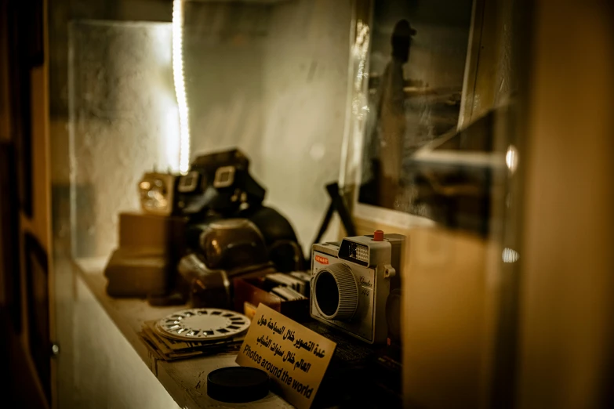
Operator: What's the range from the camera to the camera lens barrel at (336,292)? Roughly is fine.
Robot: ~83 cm
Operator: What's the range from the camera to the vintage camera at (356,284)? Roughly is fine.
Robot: ~82 cm
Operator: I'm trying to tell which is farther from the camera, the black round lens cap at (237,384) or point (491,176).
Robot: the black round lens cap at (237,384)
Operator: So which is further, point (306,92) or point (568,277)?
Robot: point (306,92)
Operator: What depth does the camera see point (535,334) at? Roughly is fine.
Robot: ~57 cm
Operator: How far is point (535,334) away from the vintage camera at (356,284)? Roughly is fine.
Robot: ~27 cm
